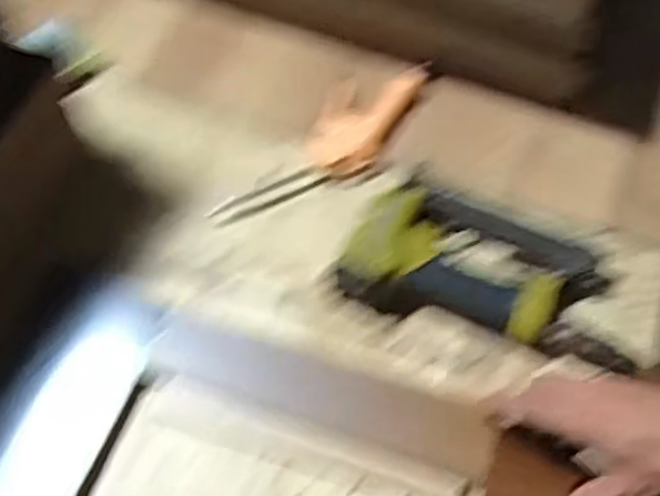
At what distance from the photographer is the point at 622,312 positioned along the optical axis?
656 mm

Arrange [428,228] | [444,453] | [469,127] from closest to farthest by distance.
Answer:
[444,453]
[428,228]
[469,127]

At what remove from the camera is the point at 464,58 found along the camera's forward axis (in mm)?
746

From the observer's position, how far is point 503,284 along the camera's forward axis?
0.671 meters

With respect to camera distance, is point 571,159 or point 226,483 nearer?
point 226,483

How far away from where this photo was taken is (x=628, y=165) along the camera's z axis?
72.5 cm

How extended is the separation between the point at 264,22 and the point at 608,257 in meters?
0.414

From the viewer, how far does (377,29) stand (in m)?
0.769

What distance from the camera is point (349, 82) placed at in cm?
75.8

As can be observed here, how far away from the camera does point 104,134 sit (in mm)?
749

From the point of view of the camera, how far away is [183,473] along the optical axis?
0.592 meters

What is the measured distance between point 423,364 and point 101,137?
364 millimetres

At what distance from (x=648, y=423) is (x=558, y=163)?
293 millimetres

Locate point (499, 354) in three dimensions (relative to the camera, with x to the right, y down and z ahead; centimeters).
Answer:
(13.5, 8.5, 63.6)

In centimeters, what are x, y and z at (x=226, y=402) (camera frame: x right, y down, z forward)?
(-7.8, 11.7, 61.1)

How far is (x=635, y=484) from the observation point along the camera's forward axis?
50.4 cm

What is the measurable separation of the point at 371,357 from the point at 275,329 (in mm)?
79

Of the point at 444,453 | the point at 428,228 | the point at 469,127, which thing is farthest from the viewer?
the point at 469,127

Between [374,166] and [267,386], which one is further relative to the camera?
[374,166]

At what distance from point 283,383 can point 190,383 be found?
0.234 feet

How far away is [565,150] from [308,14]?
283 millimetres

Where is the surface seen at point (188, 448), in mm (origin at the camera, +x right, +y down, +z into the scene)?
(-105, 149, 599)

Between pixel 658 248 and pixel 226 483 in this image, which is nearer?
pixel 226 483
